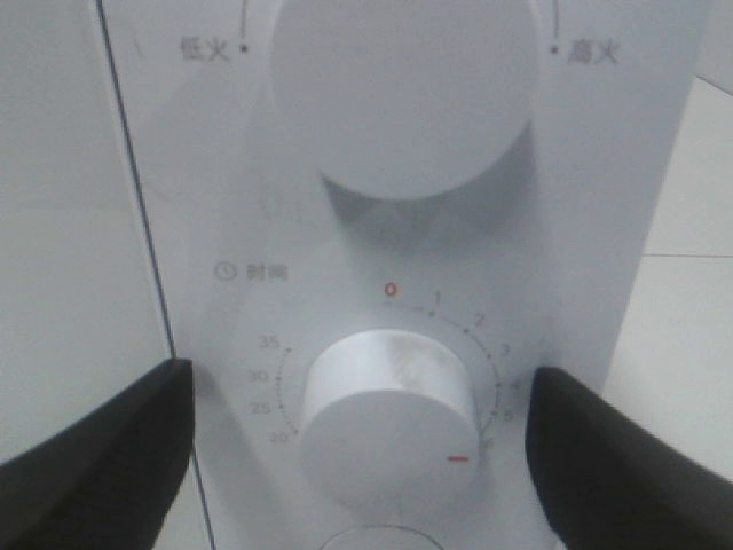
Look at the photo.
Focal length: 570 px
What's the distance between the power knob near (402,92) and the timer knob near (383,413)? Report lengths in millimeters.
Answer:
Estimated: 60 millimeters.
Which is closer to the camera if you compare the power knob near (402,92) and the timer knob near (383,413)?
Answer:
The power knob is nearer the lens.
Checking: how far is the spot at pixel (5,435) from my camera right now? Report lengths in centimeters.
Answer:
I'd estimate 19.9 centimeters.
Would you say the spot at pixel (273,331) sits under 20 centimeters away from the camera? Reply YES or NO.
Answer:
YES.
